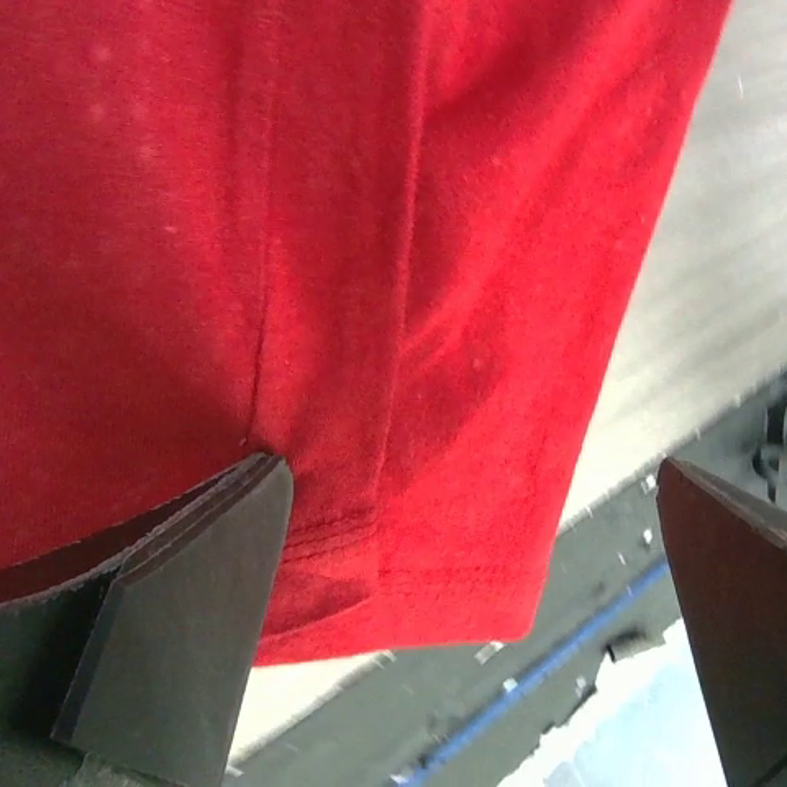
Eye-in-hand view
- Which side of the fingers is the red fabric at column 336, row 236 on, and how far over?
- Left: 2.9 cm.
